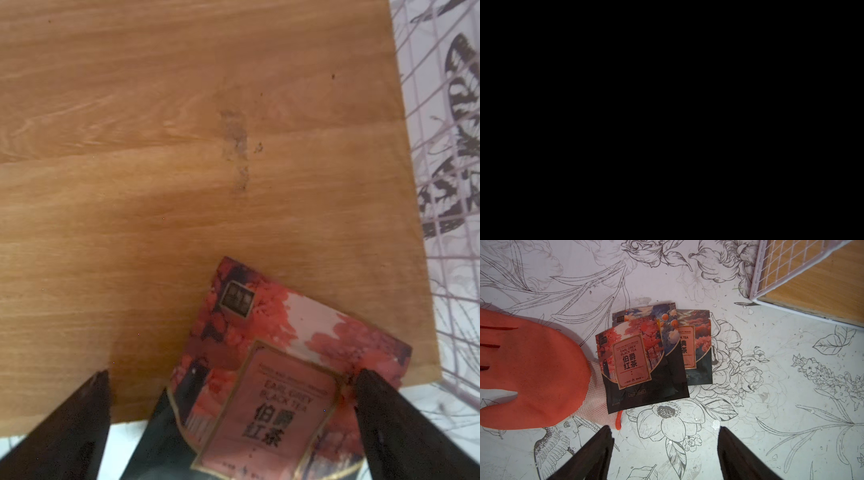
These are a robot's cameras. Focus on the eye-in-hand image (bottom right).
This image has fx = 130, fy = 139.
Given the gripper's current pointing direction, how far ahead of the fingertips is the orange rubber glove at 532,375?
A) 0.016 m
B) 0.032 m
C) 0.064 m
C
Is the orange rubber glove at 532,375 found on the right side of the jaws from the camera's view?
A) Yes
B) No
B
